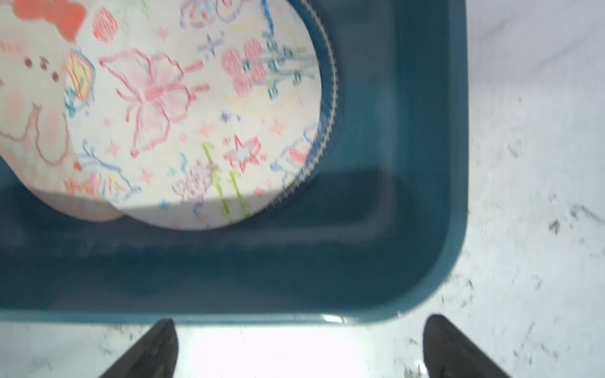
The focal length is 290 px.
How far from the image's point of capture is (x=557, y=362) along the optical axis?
20.8cm

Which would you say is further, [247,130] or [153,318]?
[247,130]

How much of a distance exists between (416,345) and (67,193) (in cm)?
28.6

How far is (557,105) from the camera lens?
0.190 m

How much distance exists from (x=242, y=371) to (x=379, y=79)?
229 millimetres

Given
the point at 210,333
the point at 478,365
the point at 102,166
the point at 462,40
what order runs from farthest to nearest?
the point at 210,333, the point at 102,166, the point at 462,40, the point at 478,365

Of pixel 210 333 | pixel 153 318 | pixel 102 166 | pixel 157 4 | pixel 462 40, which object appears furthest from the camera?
pixel 210 333

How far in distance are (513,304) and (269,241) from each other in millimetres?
173

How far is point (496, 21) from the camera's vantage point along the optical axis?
0.188 metres

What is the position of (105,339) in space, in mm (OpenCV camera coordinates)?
(-165, 116, 247)

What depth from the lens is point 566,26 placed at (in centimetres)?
18.4

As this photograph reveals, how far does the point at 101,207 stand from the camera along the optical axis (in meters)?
0.220

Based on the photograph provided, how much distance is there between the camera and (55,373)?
256mm

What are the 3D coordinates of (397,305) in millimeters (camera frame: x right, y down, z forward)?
(45, 51, 143)

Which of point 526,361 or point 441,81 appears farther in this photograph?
point 526,361

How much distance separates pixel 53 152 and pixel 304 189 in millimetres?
195

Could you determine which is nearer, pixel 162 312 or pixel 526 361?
pixel 162 312

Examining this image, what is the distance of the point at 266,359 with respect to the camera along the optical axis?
23.2cm

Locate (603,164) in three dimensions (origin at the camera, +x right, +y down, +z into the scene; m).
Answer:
(0.196, -0.016, 0.191)

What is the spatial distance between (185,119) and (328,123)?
100 mm

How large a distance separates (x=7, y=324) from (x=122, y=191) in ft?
0.575

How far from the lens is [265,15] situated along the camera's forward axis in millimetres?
189

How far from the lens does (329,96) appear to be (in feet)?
0.655
